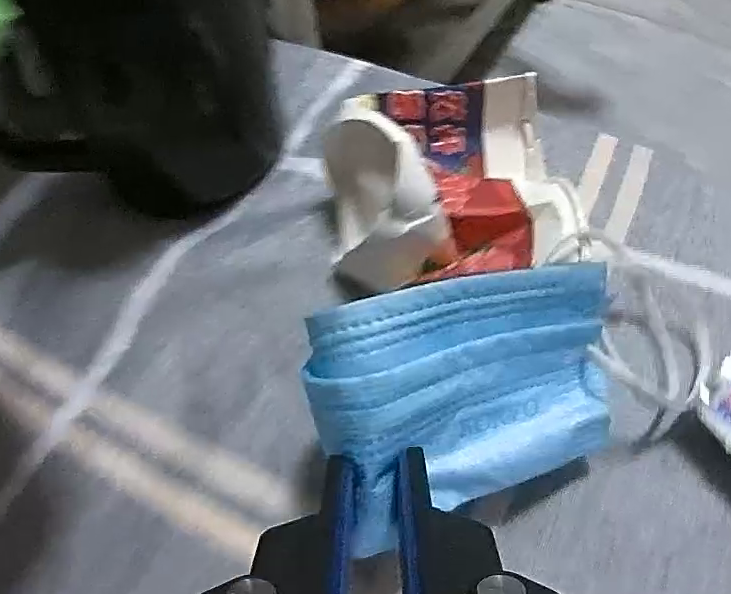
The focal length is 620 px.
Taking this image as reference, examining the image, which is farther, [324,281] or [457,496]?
[324,281]

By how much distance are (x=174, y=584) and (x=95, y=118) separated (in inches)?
5.92

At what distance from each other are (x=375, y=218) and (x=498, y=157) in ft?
0.174

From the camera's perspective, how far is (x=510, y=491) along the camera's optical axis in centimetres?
15.4

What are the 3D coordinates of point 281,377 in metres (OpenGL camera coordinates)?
(-0.025, -0.024, -0.181)

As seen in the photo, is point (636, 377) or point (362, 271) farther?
point (362, 271)

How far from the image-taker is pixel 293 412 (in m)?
0.174

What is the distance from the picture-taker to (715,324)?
0.174m

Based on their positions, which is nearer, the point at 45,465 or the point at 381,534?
the point at 381,534

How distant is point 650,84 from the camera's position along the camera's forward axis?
0.614 m

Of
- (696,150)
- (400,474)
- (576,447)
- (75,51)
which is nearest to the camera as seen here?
(400,474)

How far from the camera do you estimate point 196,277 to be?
20.4cm

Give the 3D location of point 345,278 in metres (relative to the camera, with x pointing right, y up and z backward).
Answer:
(-0.006, 0.006, -0.198)

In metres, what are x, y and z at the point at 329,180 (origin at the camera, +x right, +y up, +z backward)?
(-0.012, 0.039, -0.205)

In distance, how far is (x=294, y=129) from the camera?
24.5cm

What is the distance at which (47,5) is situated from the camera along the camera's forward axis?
0.149 meters

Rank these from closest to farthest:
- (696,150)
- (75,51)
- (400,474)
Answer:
(400,474), (75,51), (696,150)

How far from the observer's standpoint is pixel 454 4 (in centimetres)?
52.5

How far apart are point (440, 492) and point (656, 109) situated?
1.960ft

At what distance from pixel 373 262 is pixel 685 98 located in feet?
1.913

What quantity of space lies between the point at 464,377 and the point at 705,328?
9.8 centimetres

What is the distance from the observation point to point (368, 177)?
18.8cm

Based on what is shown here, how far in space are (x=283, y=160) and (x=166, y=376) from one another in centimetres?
9.7
